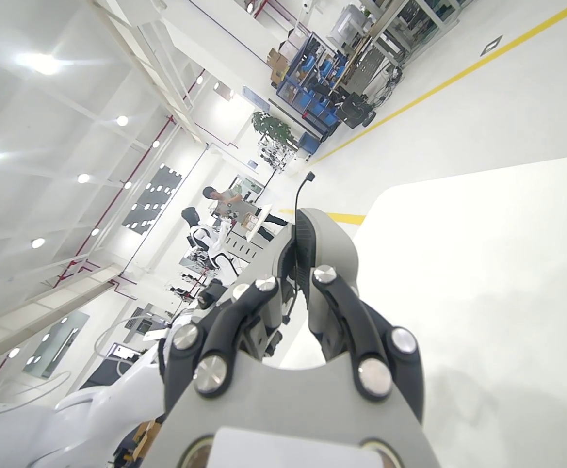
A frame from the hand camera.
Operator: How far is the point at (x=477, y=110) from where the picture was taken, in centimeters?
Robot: roughly 137.9 centimeters
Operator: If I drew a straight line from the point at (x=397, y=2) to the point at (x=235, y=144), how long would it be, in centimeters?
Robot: roughly 590.1 centimeters
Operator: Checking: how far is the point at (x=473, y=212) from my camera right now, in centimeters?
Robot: roughly 31.8 centimeters
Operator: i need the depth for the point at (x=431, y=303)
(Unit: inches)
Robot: roughly 11.9 inches
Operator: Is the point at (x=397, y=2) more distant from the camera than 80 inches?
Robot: yes
